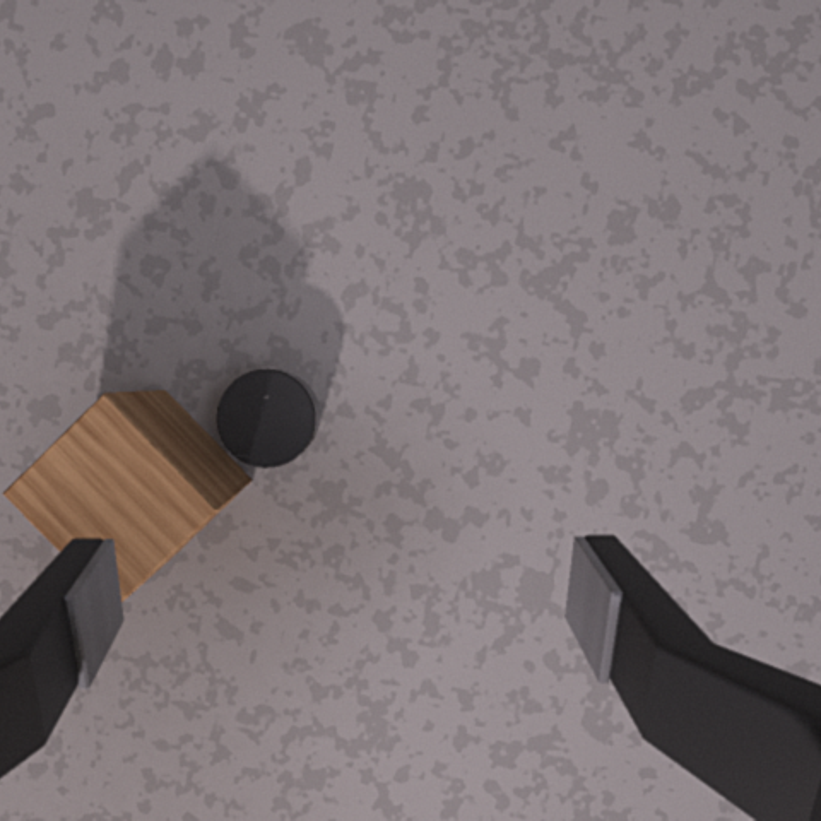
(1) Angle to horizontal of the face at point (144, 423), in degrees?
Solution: 89
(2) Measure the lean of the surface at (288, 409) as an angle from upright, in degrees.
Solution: 90
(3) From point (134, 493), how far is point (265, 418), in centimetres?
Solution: 4.9
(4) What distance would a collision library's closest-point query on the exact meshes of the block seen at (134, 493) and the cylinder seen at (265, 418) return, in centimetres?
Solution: 0.6
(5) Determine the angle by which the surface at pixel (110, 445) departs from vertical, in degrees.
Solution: 90
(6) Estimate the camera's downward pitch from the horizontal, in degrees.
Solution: 86
